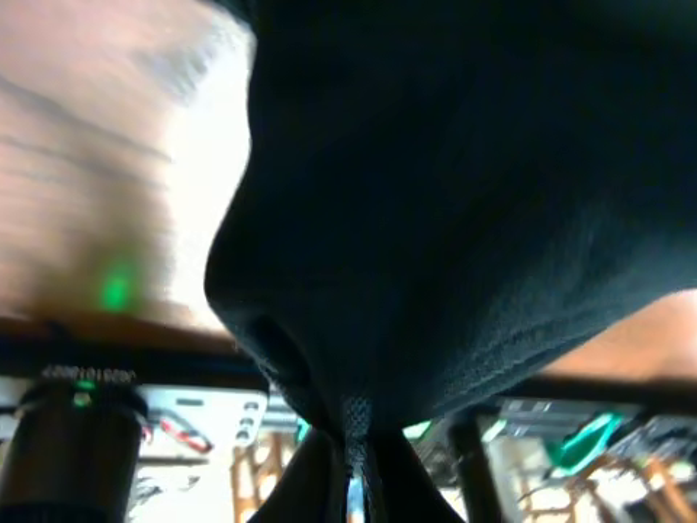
Input: Give the 3D distance separating the point at 129,108 and the point at 108,366.
Output: 147 mm.
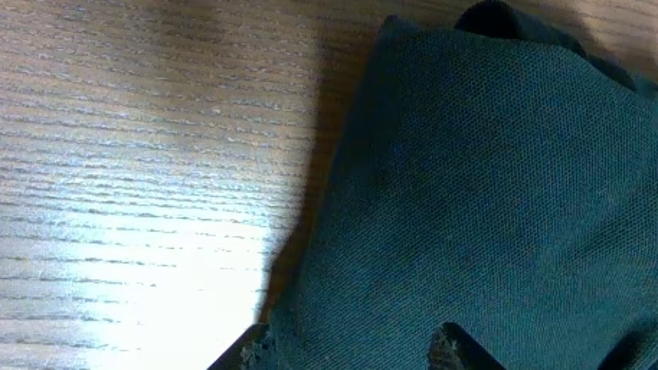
Input: Give the 3D distance separating the point at 317,43 and the point at 400,215.
Output: 70 mm.
